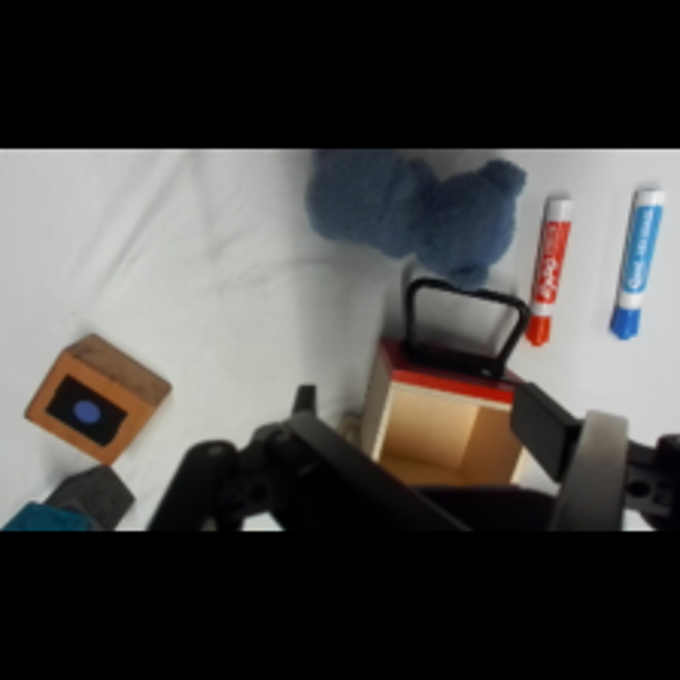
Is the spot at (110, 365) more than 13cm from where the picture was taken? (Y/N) Y
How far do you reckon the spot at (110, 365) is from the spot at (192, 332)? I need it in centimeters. 7.5
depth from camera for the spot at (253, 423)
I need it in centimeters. 37.4
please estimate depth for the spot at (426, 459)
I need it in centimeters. 37.4
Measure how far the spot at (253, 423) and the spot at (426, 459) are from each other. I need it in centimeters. 18.0
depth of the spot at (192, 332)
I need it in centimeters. 34.0
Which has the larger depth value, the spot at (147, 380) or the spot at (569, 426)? spot at (147, 380)
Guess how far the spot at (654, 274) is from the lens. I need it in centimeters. 31.4
